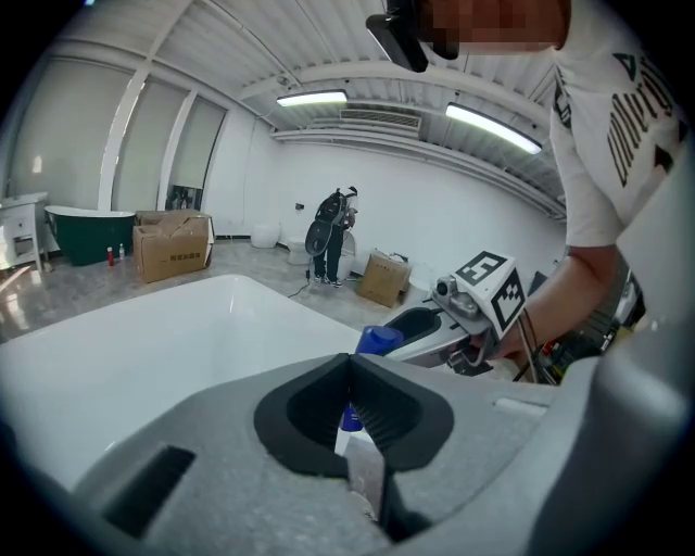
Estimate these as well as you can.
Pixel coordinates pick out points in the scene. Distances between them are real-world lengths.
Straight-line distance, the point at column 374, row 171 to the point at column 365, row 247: 1524 mm.
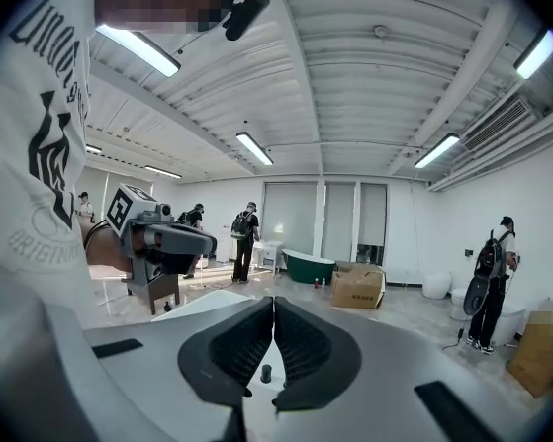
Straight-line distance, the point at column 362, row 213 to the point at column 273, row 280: 2881 mm.
